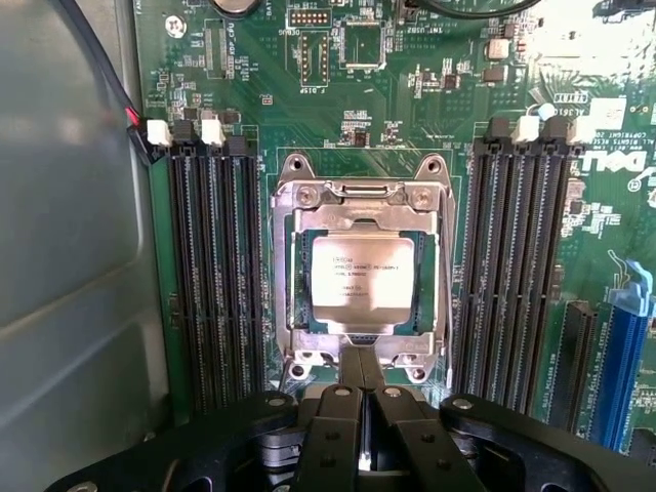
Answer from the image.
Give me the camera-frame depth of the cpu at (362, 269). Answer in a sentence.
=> The cpu at (362, 269) has a depth from the camera of 16.7 cm.
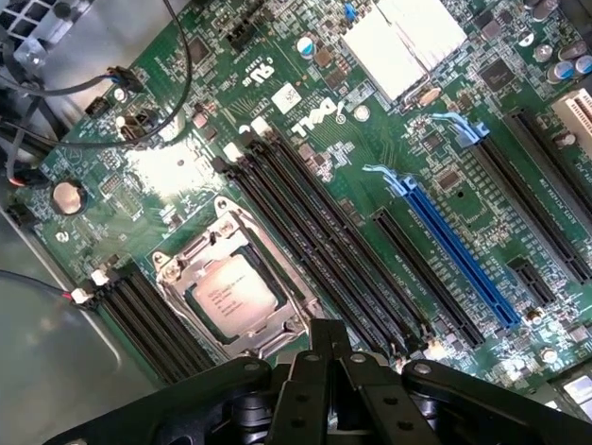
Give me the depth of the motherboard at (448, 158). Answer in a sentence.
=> The motherboard at (448, 158) has a depth from the camera of 19.2 cm.
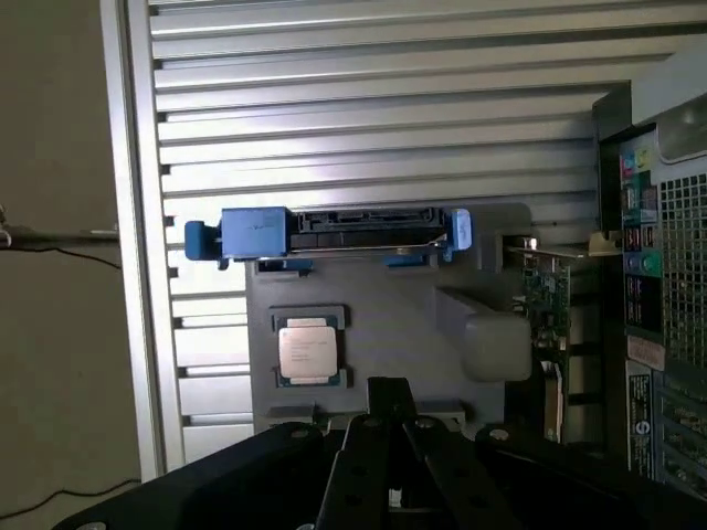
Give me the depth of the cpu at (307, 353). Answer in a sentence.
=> The cpu at (307, 353) has a depth from the camera of 31.9 cm.
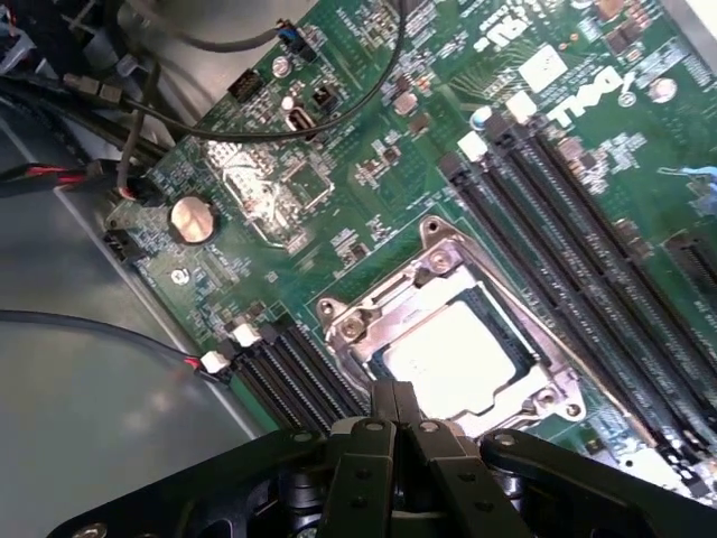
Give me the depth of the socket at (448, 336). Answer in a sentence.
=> The socket at (448, 336) has a depth from the camera of 17.6 cm.
